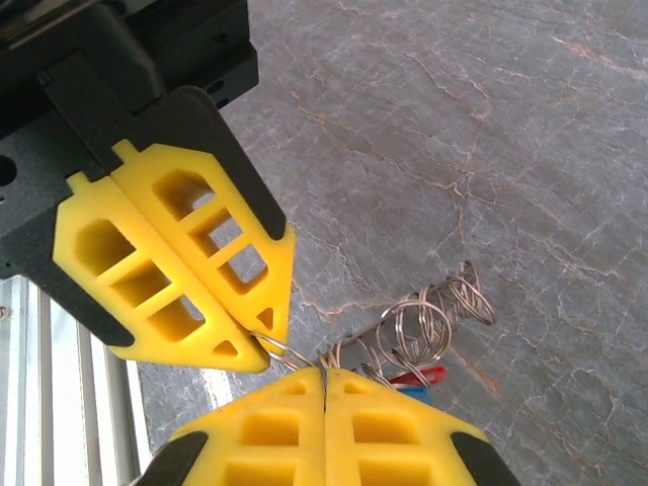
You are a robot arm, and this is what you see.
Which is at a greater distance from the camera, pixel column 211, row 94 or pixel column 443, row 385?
pixel column 443, row 385
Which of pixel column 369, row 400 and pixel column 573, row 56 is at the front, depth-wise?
pixel column 369, row 400
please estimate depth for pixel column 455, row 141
about 11.5 in
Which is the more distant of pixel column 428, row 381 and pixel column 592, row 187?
pixel column 592, row 187
